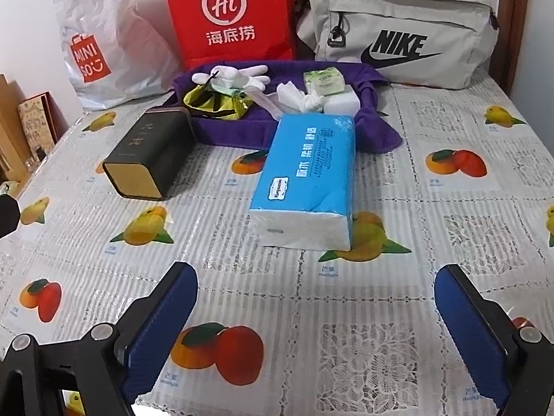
[request] What is the distance between the camera and the purple cloth?
a: 32.7 inches
b: 22.6 inches
c: 15.7 inches
d: 47.2 inches
[reply] c
[request] Distance of the white block from the lens?
a: 8.5 inches
b: 16.6 inches
[reply] b
[request] Given the small green tissue packet and the blue tissue pack, return the one closer to the camera.
a: the small green tissue packet
b: the blue tissue pack
[reply] b
[request] Along the viewing direction, how far away is the dark tin box?
a: 6.3 inches
b: 13.3 inches
c: 28.3 inches
[reply] b
[request] What's the depth of the white glove in this frame?
a: 64.9 inches
b: 19.5 inches
c: 35.6 inches
[reply] b
[request] Before I do anything, I need to know how wide the blue tissue pack is.
a: 6.1 inches
b: 3.5 inches
c: 18.2 inches
d: 10.5 inches
[reply] b
